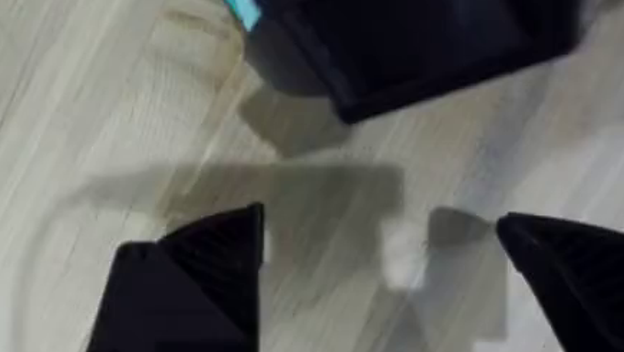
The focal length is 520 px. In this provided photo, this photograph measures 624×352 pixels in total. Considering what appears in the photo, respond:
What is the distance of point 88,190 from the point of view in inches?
10.64

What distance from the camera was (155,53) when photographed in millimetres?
279

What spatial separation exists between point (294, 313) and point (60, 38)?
195 millimetres

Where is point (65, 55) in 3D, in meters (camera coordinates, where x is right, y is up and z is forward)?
(-0.133, 0.065, 0.274)

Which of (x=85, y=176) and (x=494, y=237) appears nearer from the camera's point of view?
(x=85, y=176)

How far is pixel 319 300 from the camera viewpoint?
280mm

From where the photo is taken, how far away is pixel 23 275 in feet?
0.86

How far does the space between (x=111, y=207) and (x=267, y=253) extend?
0.287 ft

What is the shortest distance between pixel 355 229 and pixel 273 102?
0.08m

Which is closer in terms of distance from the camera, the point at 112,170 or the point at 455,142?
the point at 112,170

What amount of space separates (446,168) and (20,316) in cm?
24.2

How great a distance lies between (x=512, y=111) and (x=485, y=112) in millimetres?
15

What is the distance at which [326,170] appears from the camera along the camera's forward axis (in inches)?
11.25

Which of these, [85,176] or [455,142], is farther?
[455,142]

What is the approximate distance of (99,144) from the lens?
0.27 m

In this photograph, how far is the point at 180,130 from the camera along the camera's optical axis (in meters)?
0.28

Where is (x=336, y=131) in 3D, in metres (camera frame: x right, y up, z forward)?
(0.013, 0.024, 0.288)

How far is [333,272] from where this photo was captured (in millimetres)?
282

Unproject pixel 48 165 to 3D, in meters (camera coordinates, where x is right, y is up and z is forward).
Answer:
(-0.141, 0.005, 0.269)

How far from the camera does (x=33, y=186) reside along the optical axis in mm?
267

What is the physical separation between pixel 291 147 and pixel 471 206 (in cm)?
10.3
